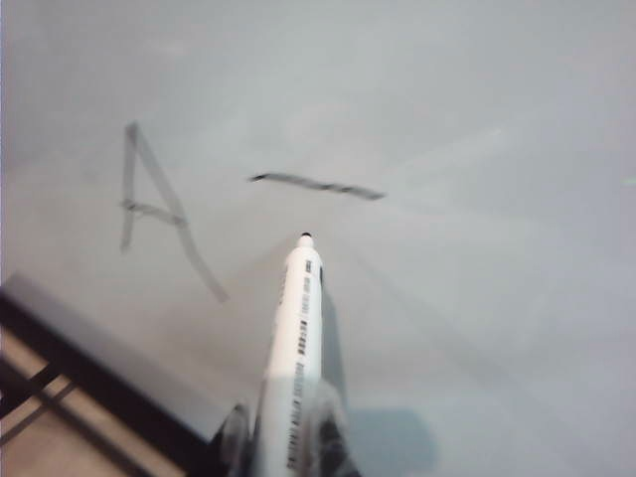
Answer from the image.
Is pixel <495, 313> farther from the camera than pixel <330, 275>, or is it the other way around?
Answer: pixel <330, 275>
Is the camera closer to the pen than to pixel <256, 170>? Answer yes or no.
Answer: yes
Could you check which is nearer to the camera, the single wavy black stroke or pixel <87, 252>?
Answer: the single wavy black stroke
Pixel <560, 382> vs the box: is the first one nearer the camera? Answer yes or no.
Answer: not in view
